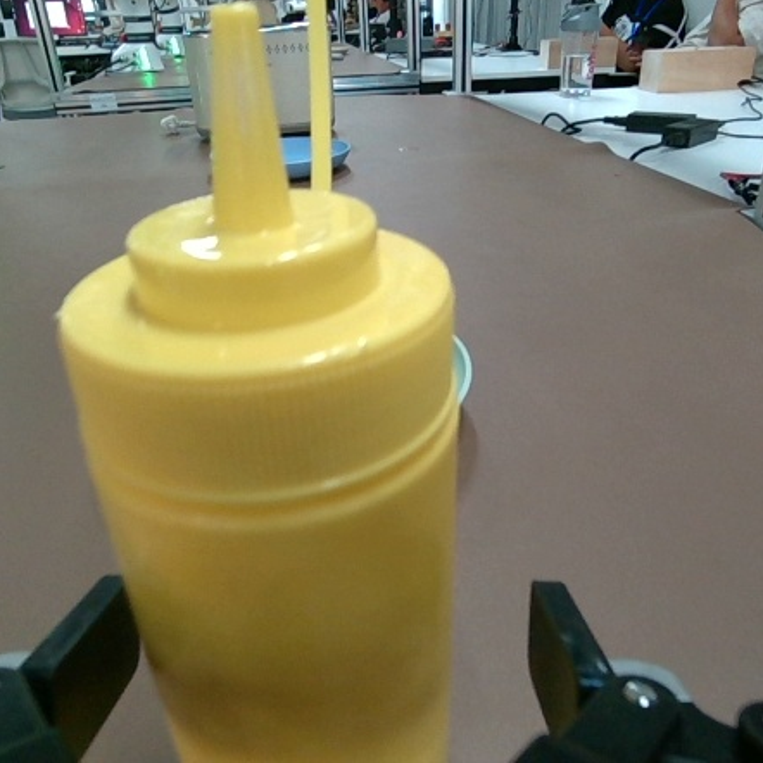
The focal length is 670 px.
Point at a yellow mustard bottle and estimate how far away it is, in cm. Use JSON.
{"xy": [259, 358], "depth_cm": 8.4}
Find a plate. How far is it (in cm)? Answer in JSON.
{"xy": [297, 145], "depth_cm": 99.7}
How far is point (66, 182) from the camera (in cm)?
94.7
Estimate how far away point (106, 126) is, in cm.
140.5
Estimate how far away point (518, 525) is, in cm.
29.1
